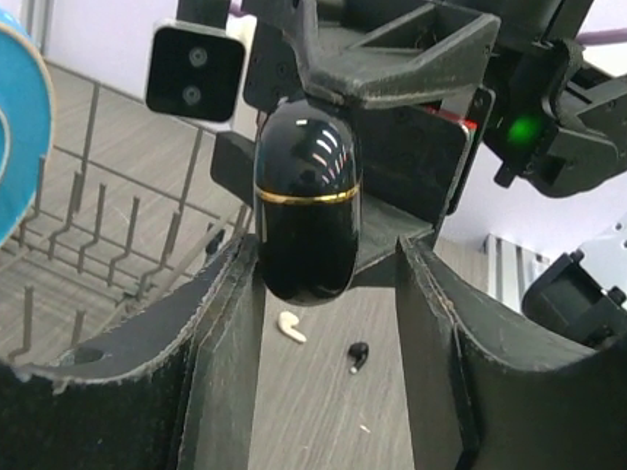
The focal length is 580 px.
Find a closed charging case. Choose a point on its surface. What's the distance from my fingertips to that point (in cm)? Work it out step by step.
Where the fingertips would meet: at (331, 248), depth ≈ 14.9 cm
Closed charging case: at (305, 190), depth ≈ 11.4 cm
Forward = object depth − fingertip depth = 11.4 − 14.9 = -3.5 cm
Right of the fingertips ≈ -0.4 cm
Down from the fingertips ≈ -1.6 cm
Straight-line distance = √(forward² + right² + down²) = √((-3.5)² + (-0.4)² + (-1.6)²) = 3.9 cm
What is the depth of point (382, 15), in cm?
20.3
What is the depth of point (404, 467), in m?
0.421
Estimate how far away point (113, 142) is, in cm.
68.2
